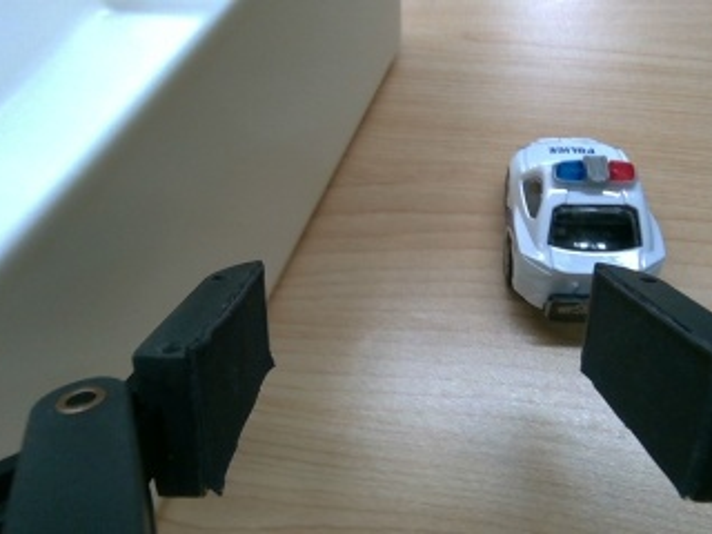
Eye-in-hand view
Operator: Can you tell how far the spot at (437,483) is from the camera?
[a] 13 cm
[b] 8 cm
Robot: a
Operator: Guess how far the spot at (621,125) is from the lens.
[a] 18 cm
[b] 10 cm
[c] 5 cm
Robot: a
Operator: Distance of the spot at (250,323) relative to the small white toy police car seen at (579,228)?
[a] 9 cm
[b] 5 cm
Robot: a
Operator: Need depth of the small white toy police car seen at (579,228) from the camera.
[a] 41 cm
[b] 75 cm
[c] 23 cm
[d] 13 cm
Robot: d
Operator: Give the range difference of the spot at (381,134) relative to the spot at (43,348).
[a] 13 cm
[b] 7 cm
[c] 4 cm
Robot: a
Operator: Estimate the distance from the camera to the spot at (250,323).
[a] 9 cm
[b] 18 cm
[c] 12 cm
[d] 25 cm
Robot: a
